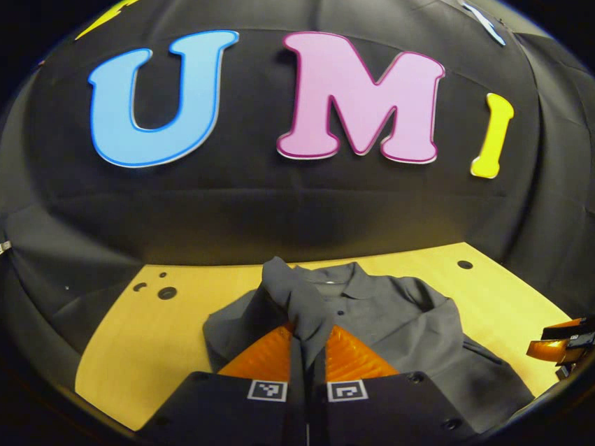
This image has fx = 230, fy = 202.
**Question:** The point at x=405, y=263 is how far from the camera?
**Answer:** 23 inches

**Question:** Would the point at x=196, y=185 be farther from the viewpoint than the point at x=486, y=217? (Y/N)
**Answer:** N

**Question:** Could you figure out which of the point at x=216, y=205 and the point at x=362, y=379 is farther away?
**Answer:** The point at x=216, y=205

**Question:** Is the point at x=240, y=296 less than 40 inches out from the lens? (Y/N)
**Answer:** Y

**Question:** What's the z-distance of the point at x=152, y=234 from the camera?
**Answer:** 19 inches

